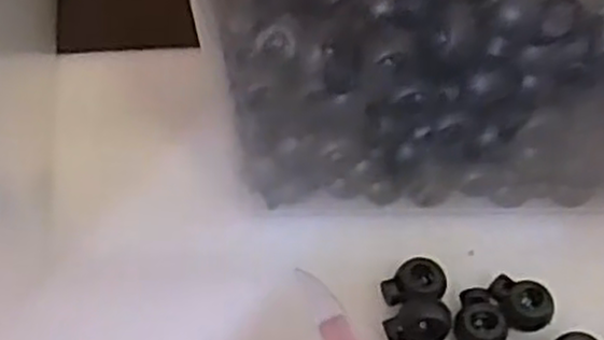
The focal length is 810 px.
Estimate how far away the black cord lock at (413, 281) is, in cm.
31.0
